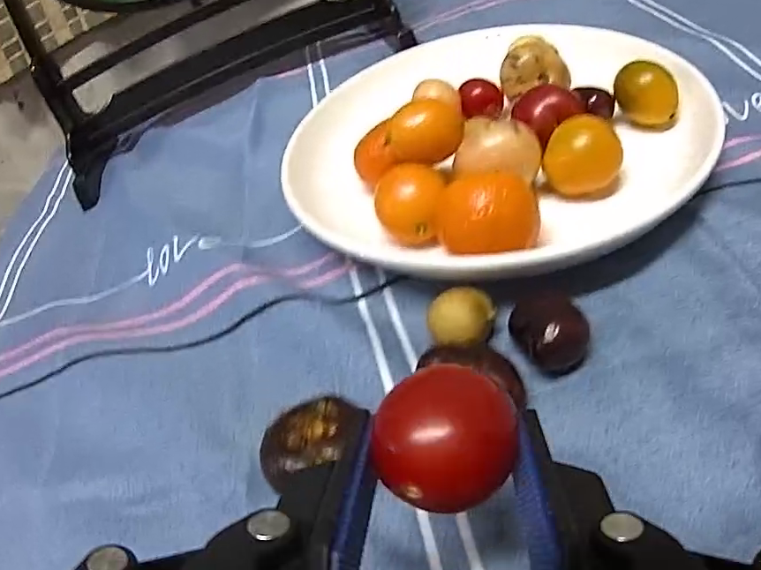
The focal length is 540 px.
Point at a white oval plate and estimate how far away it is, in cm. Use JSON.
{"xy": [665, 165], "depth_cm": 27.1}
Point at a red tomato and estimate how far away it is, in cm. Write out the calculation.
Position in the image: (444, 428)
Edge pixels: (392, 491), (498, 385)
Span in pixels = sqrt((498 - 392)^2 + (491 - 385)^2) = 150 px
Real span ≈ 3.1 cm
Depth = focal length * real span / span in pixels = 540 * 3.1 / 150 = 11.2 cm
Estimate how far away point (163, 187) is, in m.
0.395
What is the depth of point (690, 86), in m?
0.287
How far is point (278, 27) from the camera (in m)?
0.476
